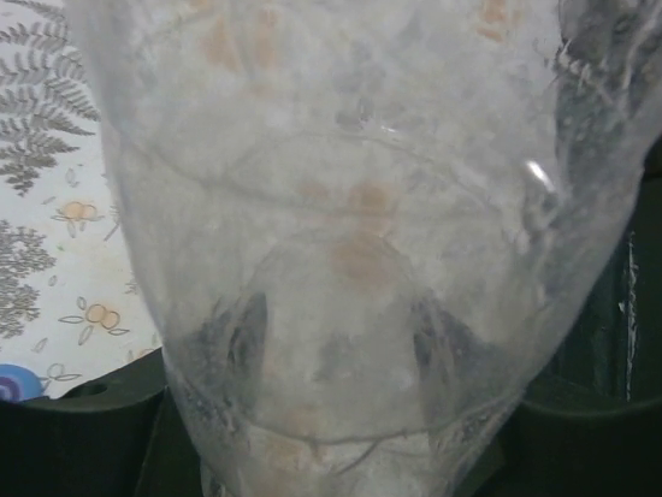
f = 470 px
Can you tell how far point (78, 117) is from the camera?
11.1 inches
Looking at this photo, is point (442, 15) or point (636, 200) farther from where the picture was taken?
point (442, 15)
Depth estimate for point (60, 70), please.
11.5 inches
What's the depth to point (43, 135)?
10.7 inches
